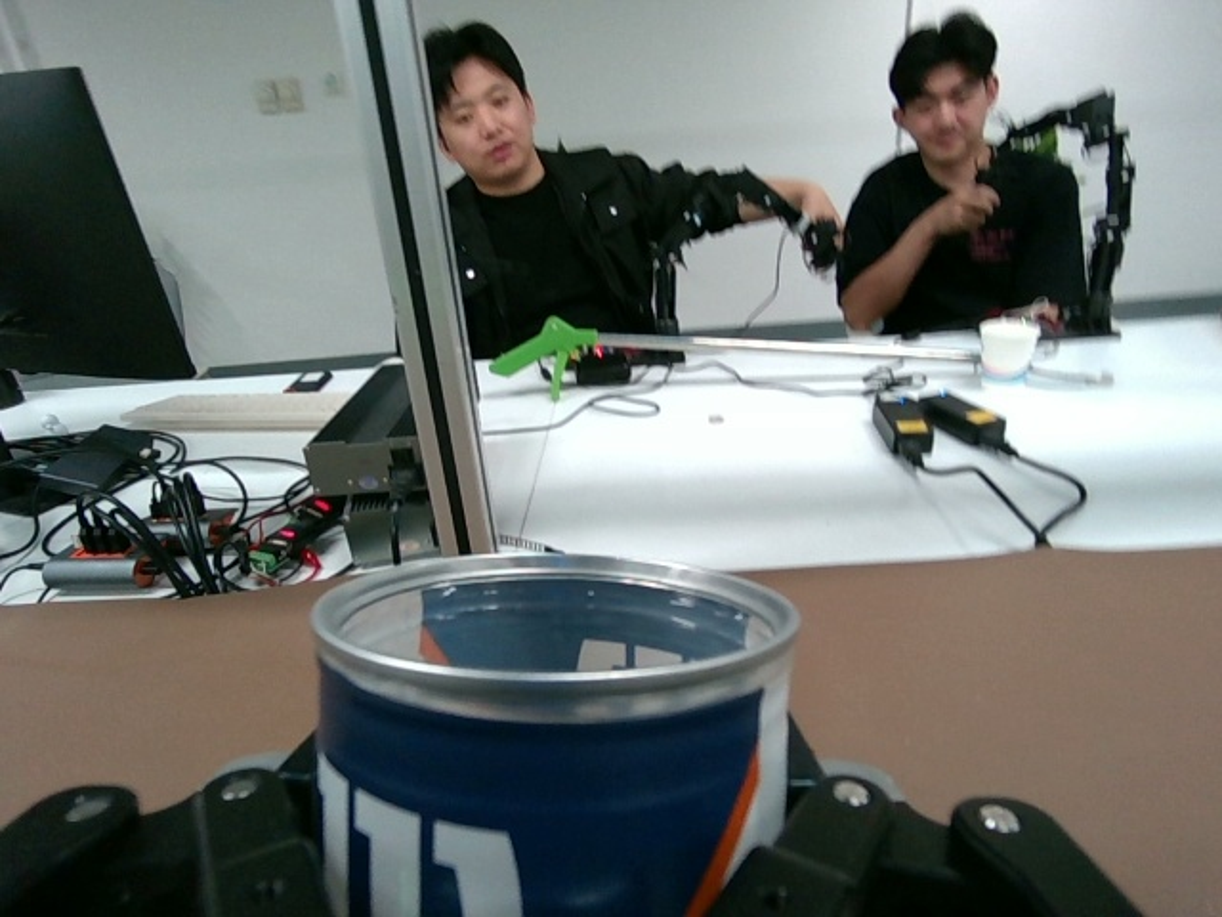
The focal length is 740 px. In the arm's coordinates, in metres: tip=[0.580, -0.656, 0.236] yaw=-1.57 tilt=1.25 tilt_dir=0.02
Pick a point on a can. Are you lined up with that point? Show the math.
Can: pixel (556, 755)
Spot straight below the gripper: (570, 746)
Gap right in the picture: about 0.007 m
Gap up in the picture: about -0.058 m
Picture right, in the arm's axes = (cos(yaw), sin(yaw)) = (cos(-1.57), sin(-1.57)) = (0.001, -1.000)
Picture up, in the arm's axes = (-sin(yaw), cos(yaw)) = (1.000, 0.001)
Move = gap right * picture right + gap up * picture up = 0.007 * (0.001, -1.000) + (-0.058) * (1.000, 0.001) = (-0.058, -0.007) m
Target = tip + move = (0.580, -0.656) + (-0.058, -0.007) = (0.522, -0.663) m
Length of the move = sqrt((-0.058)^2 + (-0.007)^2) = 0.058 m
Lined up (within 0.02 m)? 0.058 >= 0.02, so no
